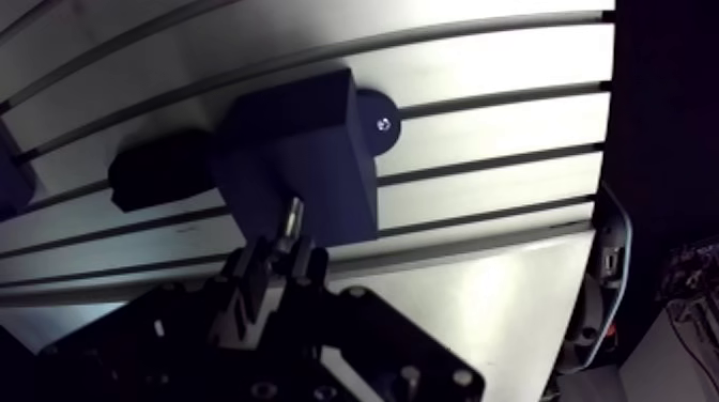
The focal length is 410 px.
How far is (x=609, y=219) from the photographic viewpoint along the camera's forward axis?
31.0 centimetres

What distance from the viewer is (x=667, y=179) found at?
1365 millimetres

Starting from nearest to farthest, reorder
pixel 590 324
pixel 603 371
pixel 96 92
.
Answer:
pixel 96 92
pixel 590 324
pixel 603 371

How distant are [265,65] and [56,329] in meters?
0.478

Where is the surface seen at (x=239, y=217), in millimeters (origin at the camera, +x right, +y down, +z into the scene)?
(-63, 3, 217)

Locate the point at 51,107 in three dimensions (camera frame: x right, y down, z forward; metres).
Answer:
(-0.231, -0.080, 0.242)

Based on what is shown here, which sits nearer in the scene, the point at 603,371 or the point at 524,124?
the point at 524,124

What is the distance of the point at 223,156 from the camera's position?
193 millimetres

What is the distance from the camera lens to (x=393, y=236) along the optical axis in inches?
12.84

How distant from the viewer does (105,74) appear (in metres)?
0.229

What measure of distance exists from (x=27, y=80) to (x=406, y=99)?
282 millimetres

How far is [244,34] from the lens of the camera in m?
0.219

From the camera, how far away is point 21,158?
10.90 inches

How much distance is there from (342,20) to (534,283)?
11.00 inches

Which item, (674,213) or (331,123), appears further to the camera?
(674,213)

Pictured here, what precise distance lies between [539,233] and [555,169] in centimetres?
6.3

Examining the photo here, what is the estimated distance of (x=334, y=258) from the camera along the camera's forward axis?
0.343m

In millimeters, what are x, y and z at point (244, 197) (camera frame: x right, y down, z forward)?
(-58, -8, 209)

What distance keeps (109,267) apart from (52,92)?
0.637 feet

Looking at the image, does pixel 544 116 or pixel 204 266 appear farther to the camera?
pixel 204 266

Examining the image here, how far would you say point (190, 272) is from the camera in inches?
14.18

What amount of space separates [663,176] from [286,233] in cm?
177.9

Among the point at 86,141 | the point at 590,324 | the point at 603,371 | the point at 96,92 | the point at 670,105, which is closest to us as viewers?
the point at 96,92
